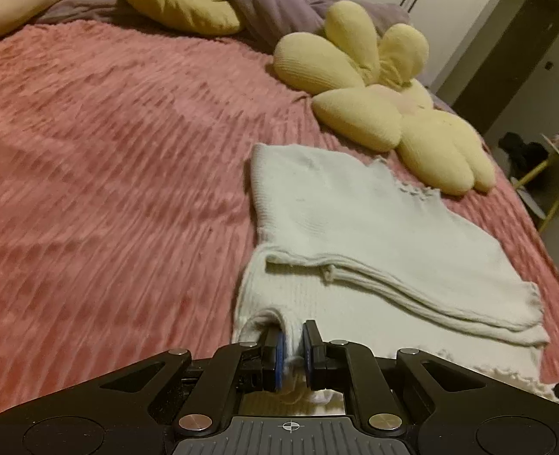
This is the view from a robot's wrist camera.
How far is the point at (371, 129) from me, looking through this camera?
0.46 m

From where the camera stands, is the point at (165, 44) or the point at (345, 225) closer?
The point at (345, 225)

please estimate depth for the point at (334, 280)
0.27 m

